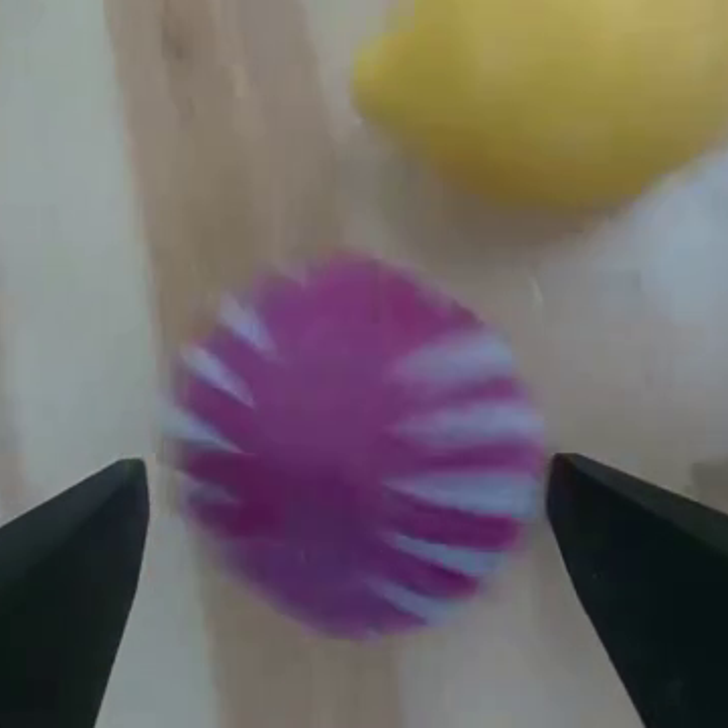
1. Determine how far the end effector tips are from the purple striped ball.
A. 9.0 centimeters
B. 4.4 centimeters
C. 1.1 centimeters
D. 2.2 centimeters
D
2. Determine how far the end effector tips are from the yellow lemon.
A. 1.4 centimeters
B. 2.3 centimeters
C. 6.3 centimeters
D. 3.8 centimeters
C
